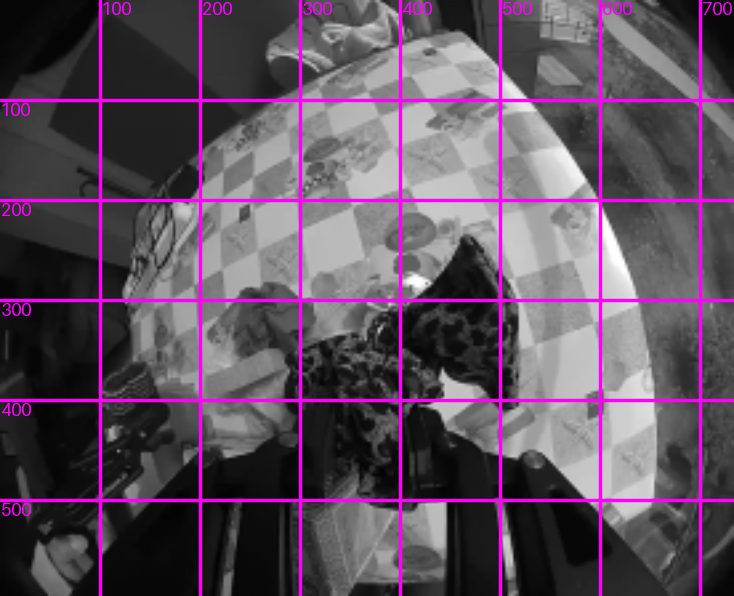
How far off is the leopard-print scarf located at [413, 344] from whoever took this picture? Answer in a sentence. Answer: Measured from the camera, the leopard-print scarf located at [413, 344] is 4.4 inches away.
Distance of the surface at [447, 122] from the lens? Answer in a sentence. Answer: Relative to the camera, the surface at [447, 122] sits at a depth of 10.8 inches.
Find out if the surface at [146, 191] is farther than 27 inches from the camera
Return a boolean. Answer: true
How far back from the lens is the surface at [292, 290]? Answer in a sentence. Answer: The distance between the lens and the surface at [292, 290] is 12.1 inches.
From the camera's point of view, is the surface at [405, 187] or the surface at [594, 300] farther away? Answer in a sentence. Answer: Comparing the surface at [405, 187] and the surface at [594, 300], the more distant object is the surface at [405, 187].
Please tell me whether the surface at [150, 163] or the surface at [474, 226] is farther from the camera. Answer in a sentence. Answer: Out of the surface at [150, 163] and the surface at [474, 226], the one further from the camera is the surface at [150, 163].
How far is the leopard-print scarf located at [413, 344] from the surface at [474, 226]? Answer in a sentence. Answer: In the real scene, the leopard-print scarf located at [413, 344] and the surface at [474, 226] are separated by 7.6 inches, point to point.
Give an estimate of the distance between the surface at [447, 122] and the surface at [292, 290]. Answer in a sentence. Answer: In the real scene, the surface at [447, 122] and the surface at [292, 290] are separated by 10.8 inches, point to point.
